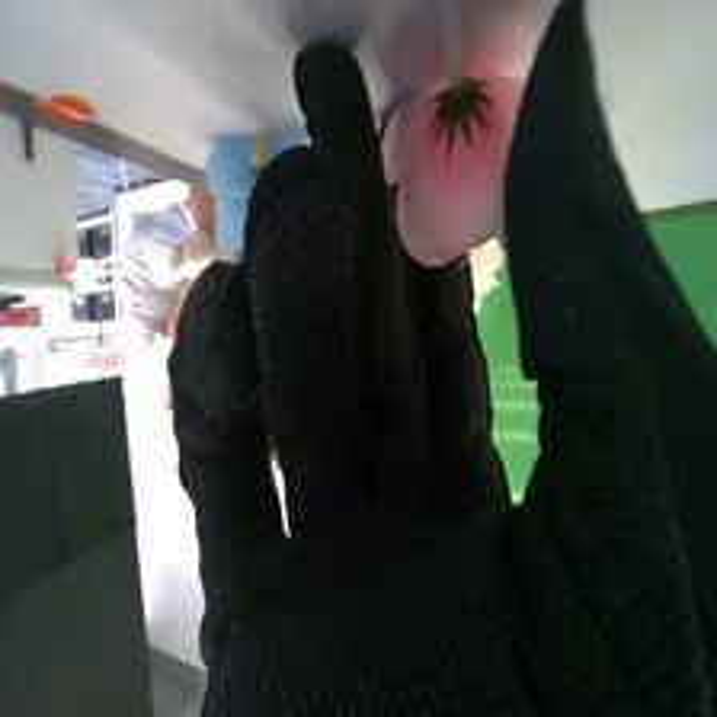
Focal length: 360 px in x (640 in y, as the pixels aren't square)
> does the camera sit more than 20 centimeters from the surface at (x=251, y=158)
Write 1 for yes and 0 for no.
0
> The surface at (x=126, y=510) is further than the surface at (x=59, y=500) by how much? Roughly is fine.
About 9 centimeters.
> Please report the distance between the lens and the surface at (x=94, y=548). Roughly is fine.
About 54 centimeters.
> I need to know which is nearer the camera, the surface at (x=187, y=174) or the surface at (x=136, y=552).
The surface at (x=187, y=174).
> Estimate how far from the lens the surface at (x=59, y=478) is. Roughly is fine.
About 51 centimeters.
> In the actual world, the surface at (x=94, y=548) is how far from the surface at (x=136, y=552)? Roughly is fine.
About 7 centimeters.
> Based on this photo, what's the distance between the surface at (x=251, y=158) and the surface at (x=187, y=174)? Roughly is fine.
About 5 centimeters.
